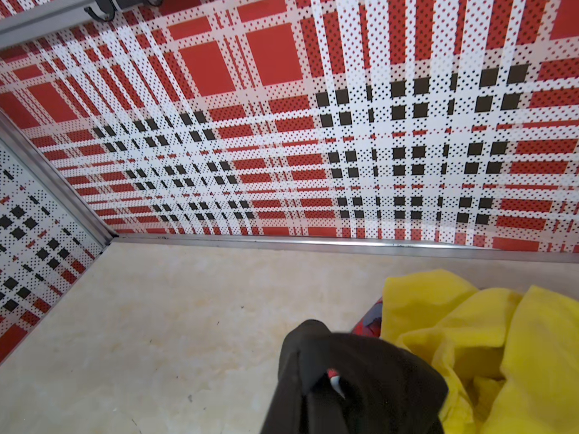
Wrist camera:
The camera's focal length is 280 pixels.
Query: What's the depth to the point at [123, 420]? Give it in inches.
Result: The camera is 17.6 inches from the point at [123, 420].
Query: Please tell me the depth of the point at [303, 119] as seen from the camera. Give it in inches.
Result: Maybe 17.9 inches.
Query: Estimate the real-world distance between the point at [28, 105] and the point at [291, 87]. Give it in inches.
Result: The distance is about 22.1 inches.
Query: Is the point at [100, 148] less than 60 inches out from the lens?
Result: Yes.
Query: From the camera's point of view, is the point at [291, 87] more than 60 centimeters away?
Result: No.
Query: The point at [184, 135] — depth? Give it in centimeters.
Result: Close to 54.8 centimeters.
